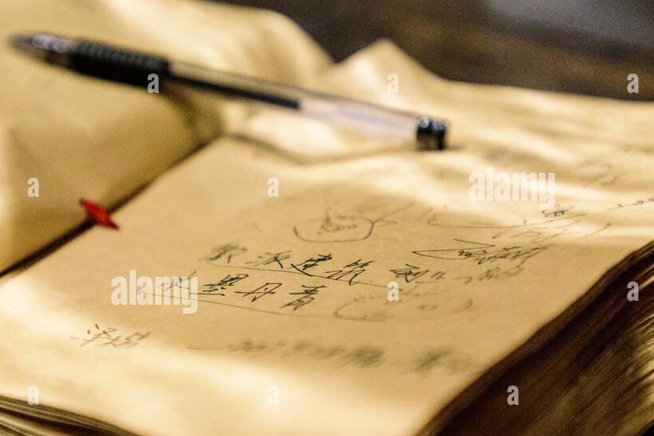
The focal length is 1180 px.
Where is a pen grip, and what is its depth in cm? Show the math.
Position in the image: (116, 63)
Endpoints: (67, 54), (168, 71)
Size in the image = √((168 − 67)² + (71 − 54)²) = 102 px
Actual size ≈ 3.3 cm
Distance = focal length × actual size ÷ size in the image = 1180 × 3.3 ÷ 102 = 38.2 cm
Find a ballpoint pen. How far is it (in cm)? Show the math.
Position in the image: (231, 87)
Endpoints: (9, 37), (444, 134)
Size in the image = √((444 − 9)² + (134 − 37)²) = 446 px
Actual size ≈ 14.3 cm
Distance = focal length × actual size ÷ size in the image = 1180 × 14.3 ÷ 446 = 37.8 cm
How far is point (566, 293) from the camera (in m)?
0.261
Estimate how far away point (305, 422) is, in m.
0.239
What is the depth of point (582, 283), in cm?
26.4
